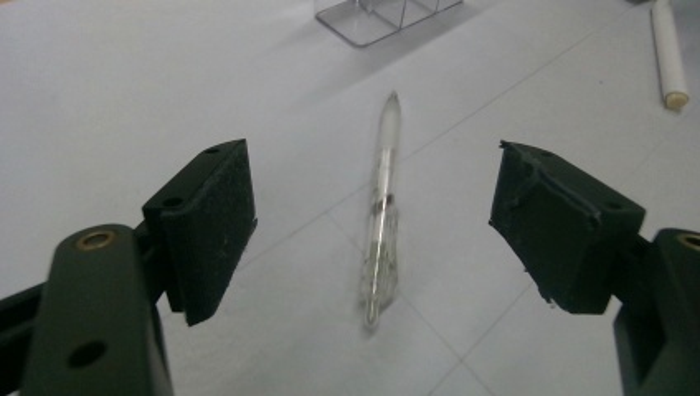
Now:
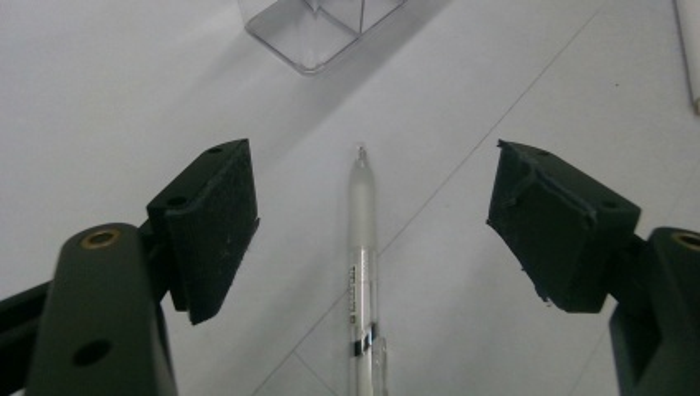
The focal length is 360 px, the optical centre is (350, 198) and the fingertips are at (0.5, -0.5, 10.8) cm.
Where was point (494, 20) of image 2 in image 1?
[505, 32]
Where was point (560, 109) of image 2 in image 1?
[552, 93]
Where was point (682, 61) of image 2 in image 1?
[657, 72]
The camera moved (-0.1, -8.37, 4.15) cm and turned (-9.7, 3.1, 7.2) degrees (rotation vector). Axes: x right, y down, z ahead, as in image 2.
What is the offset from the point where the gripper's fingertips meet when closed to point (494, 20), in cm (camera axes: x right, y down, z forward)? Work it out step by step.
In image 1: (505, 32)
Lens distortion: small
With the camera's turn undone = (505, 32) rotated by (9.7, -3.1, -7.2) degrees = (470, -64)
Parallax in y = -64 - 20 = -84 px
Pixels from centre = -64 - 198 = -262 px
Depth = (focal length · move down - pixels from centre · move ahead) / parallax = (360 · (-8.37) - (-262) · 4.15) / (-84) = (-3013.2 - (-1087.3)) / (-84) = -1925.9 / (-84) = 22.9 cm
Right of the camera ≈ 9.3 cm
Down from the camera ≈ -11.4 cm
Offset = (right, down, depth) - fingertips = (9.3, -11.4, 22.9) - (0.5, -0.5, 10.8) = (8.8, -10.9, 12.1) cm
Between the fingers? no
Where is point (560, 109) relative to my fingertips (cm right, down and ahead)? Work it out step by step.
In image 1: (552, 93)
Lens distortion: small
With the camera's turn undone = (552, 93) rotated by (9.7, -3.1, -7.2) degrees = (521, 2)
Parallax in y = 2 - 109 = -107 px
Pixels from centre = 2 - 198 = -196 px
Depth = (focal length · move down - pixels from centre · move ahead) / parallax = (360 · (-8.37) - (-196) · 4.15) / (-107) = (-3013.2 - (-813.4)) / (-107) = -2199.8 / (-107) = 20.6 cm
Right of the camera ≈ 12.2 cm
Down from the camera ≈ -5.1 cm
Offset = (right, down, depth) - fingertips = (12.2, -5.1, 20.6) - (0.5, -0.5, 10.8) = (11.7, -4.6, 9.8) cm
Between the fingers? no
